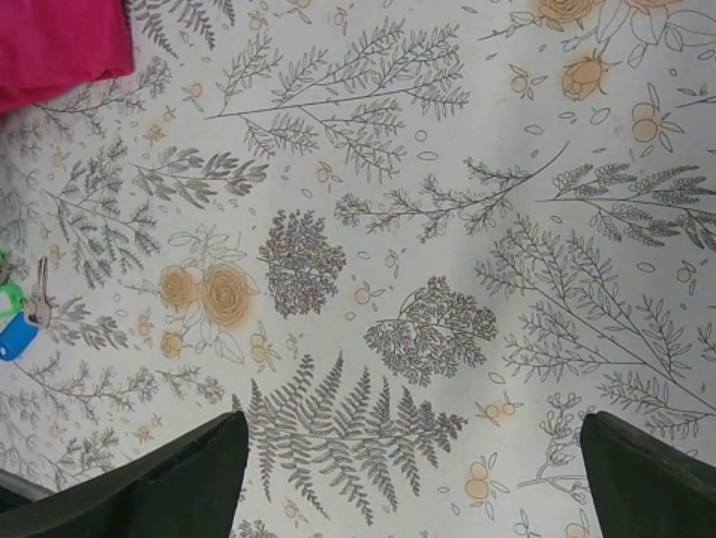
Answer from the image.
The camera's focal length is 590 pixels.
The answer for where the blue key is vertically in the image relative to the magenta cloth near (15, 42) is down.
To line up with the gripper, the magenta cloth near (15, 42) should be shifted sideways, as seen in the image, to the right.
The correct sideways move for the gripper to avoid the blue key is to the right.
